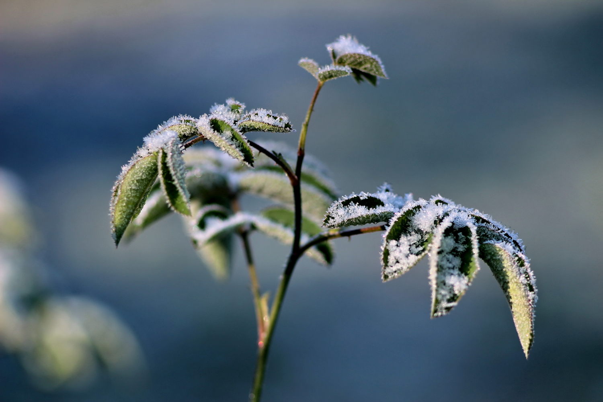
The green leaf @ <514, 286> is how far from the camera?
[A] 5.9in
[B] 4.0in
A
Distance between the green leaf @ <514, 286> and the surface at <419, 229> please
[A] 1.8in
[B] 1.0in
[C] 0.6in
B
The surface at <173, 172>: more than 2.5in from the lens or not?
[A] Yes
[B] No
A
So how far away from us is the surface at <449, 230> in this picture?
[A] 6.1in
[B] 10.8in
A
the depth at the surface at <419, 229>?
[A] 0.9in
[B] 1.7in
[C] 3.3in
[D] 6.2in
D
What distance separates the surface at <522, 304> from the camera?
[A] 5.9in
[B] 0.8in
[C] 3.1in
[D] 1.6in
A
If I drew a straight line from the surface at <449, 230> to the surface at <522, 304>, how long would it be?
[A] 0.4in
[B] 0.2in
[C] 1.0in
C
